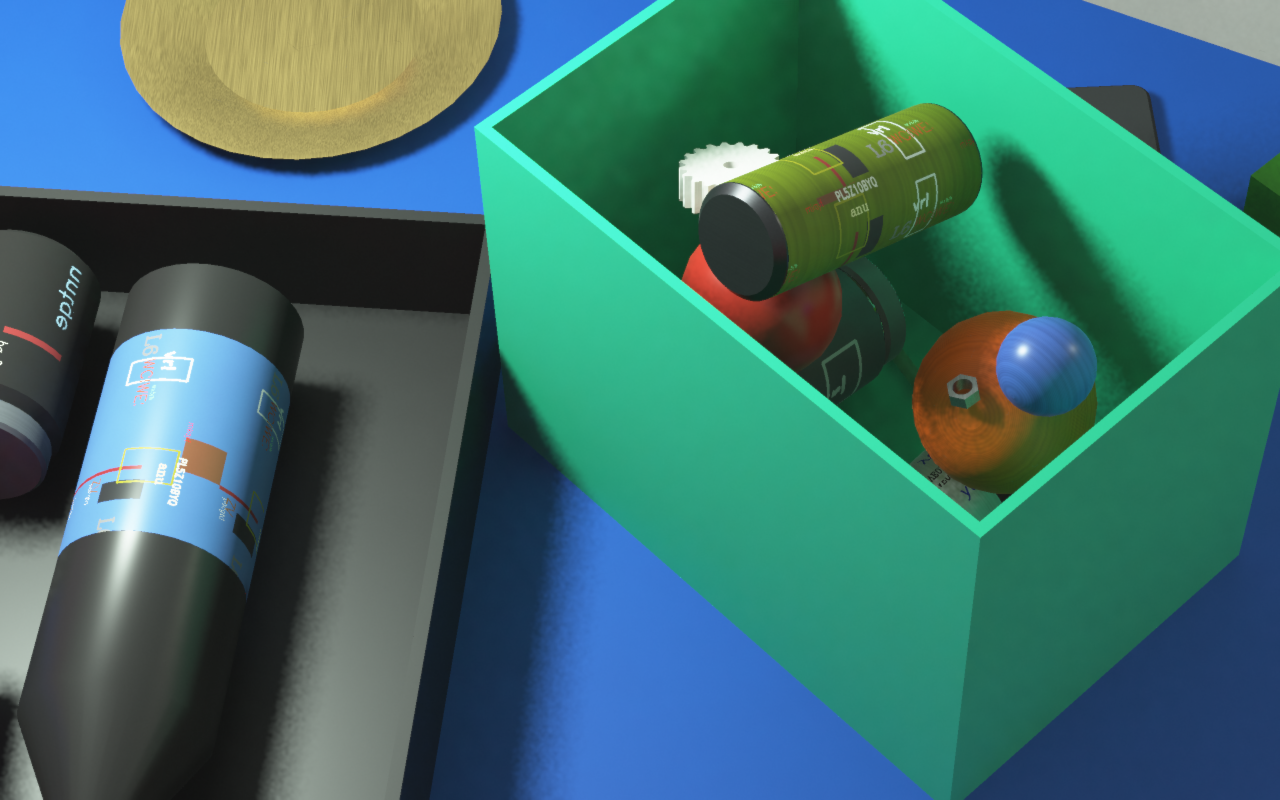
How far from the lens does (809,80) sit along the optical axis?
140.9 cm

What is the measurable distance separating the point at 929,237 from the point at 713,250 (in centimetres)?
20.4

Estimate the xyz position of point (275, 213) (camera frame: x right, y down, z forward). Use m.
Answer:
(-0.180, -0.092, 1.421)

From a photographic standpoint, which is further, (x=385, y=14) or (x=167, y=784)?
(x=385, y=14)

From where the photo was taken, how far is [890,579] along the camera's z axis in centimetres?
120.0

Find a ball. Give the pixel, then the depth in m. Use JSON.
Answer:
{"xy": [1046, 366], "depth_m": 1.212}

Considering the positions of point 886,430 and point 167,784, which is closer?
point 167,784

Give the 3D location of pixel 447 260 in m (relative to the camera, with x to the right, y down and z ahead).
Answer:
(-0.096, -0.070, 1.436)

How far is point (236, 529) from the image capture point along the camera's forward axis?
1.32 meters

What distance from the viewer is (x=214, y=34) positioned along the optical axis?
1592mm

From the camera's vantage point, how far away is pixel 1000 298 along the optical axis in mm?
1391

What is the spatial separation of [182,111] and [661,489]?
387mm

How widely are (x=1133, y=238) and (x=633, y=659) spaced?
302mm

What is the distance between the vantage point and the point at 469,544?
138.1 centimetres

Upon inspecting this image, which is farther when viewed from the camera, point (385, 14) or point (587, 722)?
point (385, 14)

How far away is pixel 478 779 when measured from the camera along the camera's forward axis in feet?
4.30

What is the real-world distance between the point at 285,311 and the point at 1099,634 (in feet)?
1.37

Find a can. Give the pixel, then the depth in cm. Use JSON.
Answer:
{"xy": [839, 201], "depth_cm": 122.9}

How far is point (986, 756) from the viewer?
50.54 inches
